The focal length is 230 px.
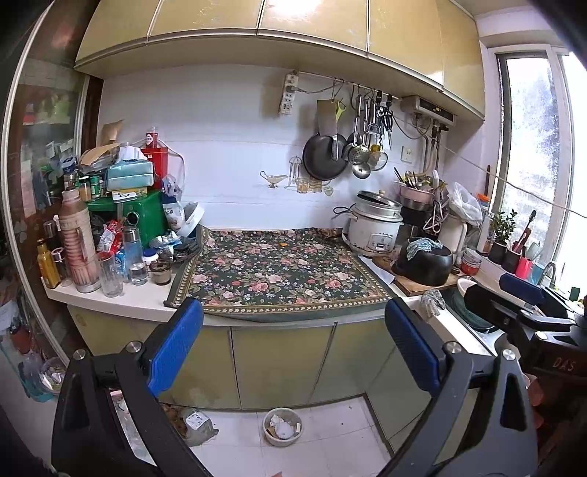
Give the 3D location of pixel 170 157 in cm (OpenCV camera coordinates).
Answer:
(-55.4, -35.6, 86.2)

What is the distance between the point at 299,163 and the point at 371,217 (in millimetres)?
404

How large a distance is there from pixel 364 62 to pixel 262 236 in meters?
0.886

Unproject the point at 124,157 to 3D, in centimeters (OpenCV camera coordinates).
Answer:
(-63.9, -30.0, 63.4)

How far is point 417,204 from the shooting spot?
1.013m

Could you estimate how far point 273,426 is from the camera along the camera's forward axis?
739mm

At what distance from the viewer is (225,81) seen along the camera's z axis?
2.567ft

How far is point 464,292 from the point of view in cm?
62.7

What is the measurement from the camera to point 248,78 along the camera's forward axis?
0.797 meters

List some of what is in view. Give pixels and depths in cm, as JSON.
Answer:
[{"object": "flowered cloth", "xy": [278, 271], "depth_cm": 81.1}]

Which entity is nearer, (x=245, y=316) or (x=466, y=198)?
(x=245, y=316)

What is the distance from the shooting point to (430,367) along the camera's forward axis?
2.61 inches

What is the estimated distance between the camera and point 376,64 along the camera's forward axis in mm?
610

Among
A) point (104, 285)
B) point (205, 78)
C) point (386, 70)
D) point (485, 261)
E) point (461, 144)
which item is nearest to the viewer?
point (104, 285)

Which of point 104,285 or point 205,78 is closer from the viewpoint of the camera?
point 104,285

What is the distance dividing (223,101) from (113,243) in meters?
0.721

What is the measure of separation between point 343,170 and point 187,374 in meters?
1.109

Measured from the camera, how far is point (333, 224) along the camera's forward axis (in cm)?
115.0
